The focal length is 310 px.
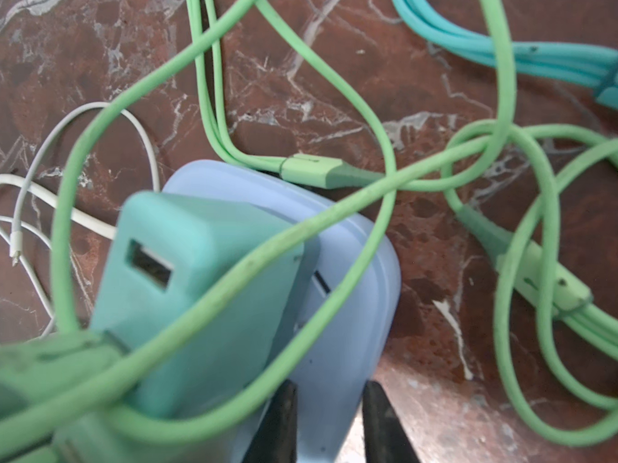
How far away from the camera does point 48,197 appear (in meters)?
0.20

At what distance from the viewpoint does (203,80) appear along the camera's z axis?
14.9cm

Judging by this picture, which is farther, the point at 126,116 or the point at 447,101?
the point at 126,116

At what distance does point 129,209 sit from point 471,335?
0.353ft

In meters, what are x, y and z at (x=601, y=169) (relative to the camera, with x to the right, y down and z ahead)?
(0.089, -0.018, 0.088)

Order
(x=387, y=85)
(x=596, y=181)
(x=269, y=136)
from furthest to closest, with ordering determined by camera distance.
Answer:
(x=269, y=136) → (x=387, y=85) → (x=596, y=181)

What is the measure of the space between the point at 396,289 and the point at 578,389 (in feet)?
0.19

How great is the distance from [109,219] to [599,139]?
222 mm

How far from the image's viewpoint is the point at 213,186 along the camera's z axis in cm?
11.1

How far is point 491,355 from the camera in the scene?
0.338 feet

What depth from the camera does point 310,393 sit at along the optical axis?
96mm

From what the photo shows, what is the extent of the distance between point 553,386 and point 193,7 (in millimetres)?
206

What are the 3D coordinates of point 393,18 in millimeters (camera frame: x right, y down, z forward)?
(33, -76, 113)

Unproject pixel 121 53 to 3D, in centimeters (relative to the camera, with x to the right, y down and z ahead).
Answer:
(-10.4, -9.4, 17.6)

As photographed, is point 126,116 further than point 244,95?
Yes

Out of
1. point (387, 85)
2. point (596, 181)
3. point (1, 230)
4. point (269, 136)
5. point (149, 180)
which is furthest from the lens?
point (1, 230)

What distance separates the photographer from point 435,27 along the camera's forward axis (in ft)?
0.33

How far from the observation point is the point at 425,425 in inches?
4.46

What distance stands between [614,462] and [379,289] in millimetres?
87

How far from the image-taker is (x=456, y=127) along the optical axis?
4.13 inches

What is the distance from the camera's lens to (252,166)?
138 millimetres

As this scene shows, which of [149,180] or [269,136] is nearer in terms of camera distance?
[269,136]
